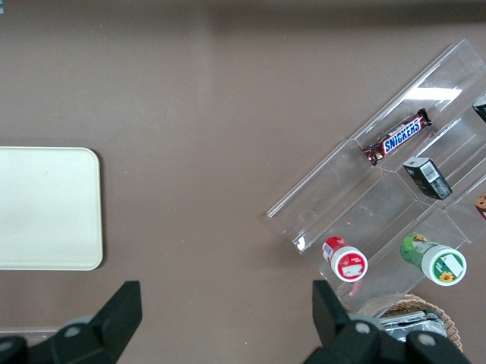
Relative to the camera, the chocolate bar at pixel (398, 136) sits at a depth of 0.550 meters.
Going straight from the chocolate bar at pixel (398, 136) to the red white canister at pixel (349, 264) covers 0.264 meters.
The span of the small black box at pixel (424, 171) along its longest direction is 0.079 meters.
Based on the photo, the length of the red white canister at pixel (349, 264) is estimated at 0.083 meters.
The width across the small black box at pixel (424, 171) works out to 0.037 meters.
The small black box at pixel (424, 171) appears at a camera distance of 0.469 meters.
